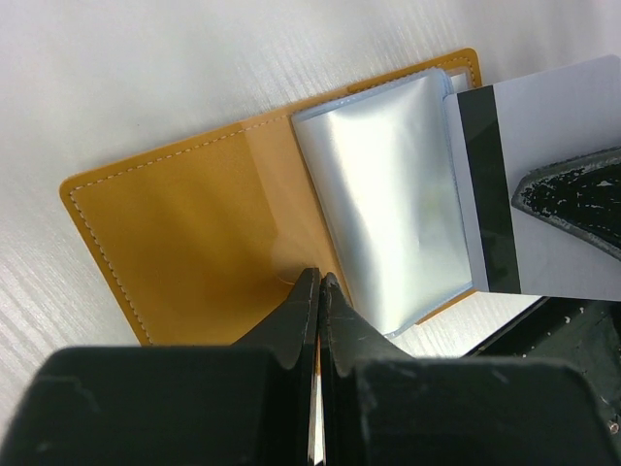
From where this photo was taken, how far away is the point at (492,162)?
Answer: The depth of the point at (492,162) is 5.6 in.
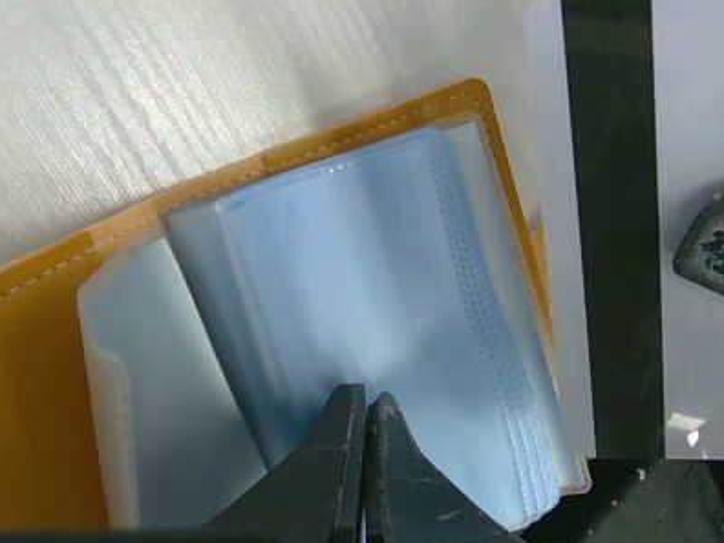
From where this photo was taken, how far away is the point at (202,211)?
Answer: The depth of the point at (202,211) is 5.1 in.
